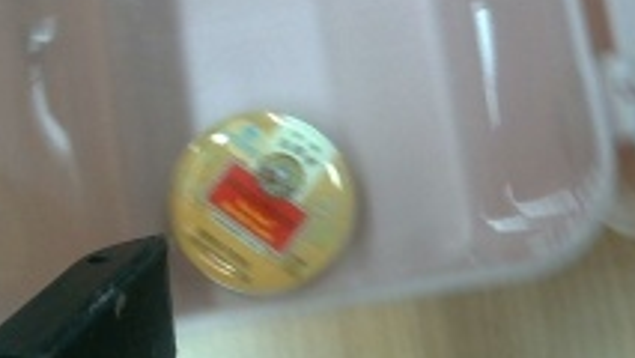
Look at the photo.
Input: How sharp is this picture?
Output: Blurry and low in detail
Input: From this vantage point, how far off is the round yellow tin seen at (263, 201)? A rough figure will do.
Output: Approximately 26 cm.
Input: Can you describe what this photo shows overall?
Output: A round, shiny yellow object with a red label sits in a translucent plastic container with rounded corners. A dark gripper finger reaches in from the lower left. Part of a light wooden surface shows below the container.
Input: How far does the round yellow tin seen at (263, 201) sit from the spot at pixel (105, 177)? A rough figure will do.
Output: Approximately 7 cm.
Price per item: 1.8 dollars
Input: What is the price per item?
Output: 1.8 dollars
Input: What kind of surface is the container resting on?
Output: It appears to rest on a light brown, wood-like surface.
